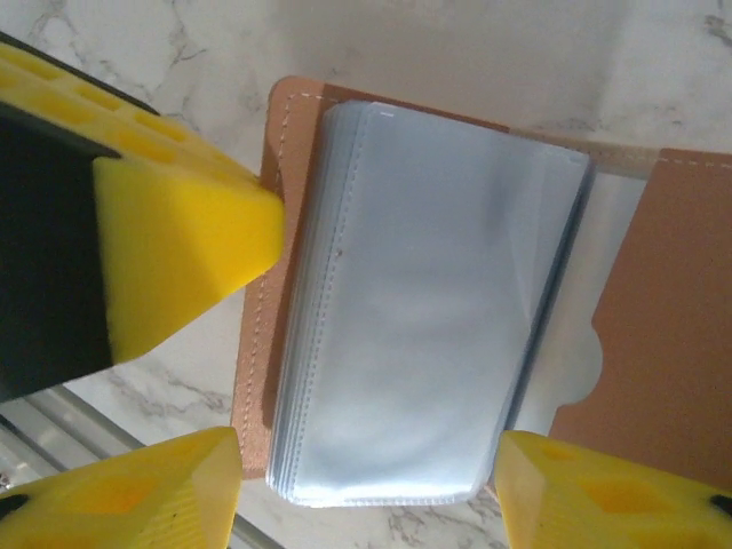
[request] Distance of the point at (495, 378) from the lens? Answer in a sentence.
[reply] The point at (495, 378) sits 4.5 inches from the camera.
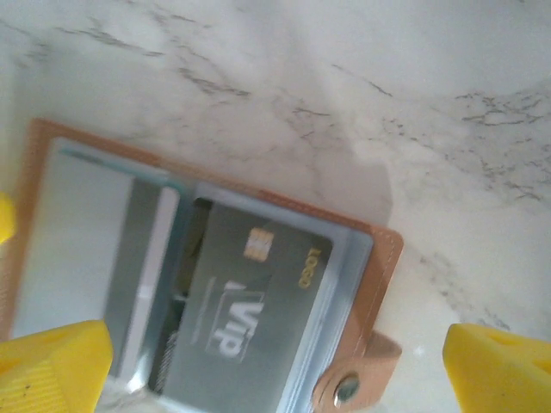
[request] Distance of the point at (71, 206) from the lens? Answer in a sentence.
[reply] The point at (71, 206) sits 5.2 inches from the camera.
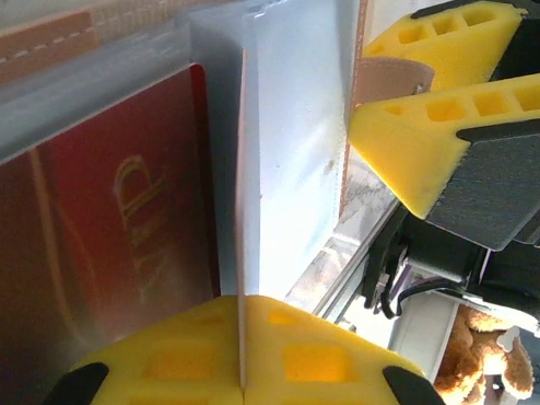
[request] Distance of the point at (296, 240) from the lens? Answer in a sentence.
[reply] The point at (296, 240) sits 5.8 inches from the camera.
